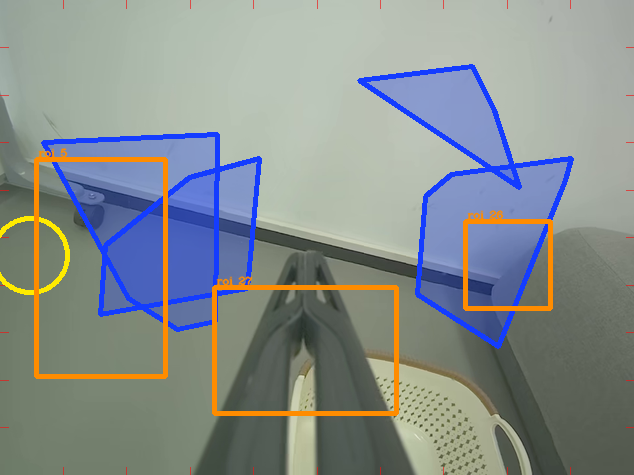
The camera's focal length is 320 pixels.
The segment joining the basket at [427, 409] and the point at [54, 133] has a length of 908 millimeters.
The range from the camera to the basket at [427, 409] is 519 millimeters.
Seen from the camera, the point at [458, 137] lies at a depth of 635 millimeters.
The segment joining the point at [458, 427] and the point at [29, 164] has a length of 958 millimeters.
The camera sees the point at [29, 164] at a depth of 632 millimeters.
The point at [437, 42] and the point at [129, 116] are 587 millimeters apart.
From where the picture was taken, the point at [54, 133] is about 644 millimeters away.
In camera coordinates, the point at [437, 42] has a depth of 544 millimeters.
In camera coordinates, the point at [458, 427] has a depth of 487 millimeters.
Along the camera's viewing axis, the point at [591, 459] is 418 millimeters out.
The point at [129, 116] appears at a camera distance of 624 millimeters.
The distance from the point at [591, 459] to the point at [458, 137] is 555 millimeters.
